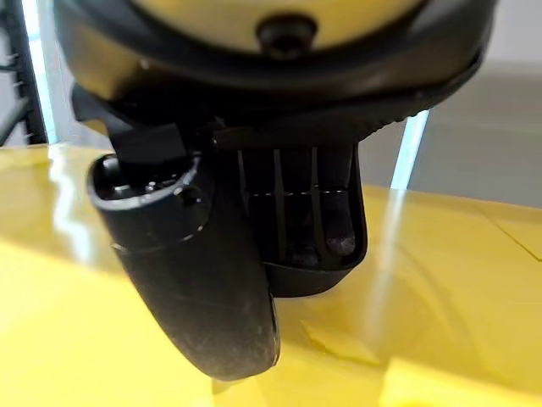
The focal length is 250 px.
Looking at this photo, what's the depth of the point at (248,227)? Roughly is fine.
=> Around 73mm
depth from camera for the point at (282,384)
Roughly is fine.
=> Around 106mm
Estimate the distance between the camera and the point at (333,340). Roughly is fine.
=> Around 127mm
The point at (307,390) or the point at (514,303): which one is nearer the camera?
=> The point at (307,390)
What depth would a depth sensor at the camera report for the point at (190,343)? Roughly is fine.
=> Around 71mm
